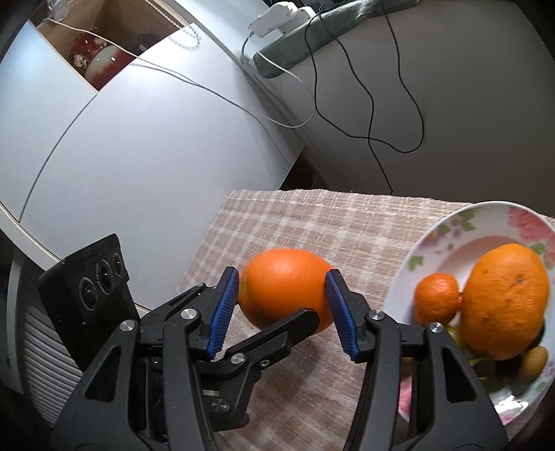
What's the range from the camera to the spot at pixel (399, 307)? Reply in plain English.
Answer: Its depth is about 12.9 centimetres.
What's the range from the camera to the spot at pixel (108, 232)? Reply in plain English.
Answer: Its depth is about 32.1 centimetres.
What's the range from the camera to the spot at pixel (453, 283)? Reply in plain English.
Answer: Its depth is about 9.6 centimetres.
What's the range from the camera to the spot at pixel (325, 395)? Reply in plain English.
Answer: Its depth is about 13.9 centimetres.
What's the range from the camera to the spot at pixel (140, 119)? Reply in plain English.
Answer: Its depth is about 33.6 centimetres.
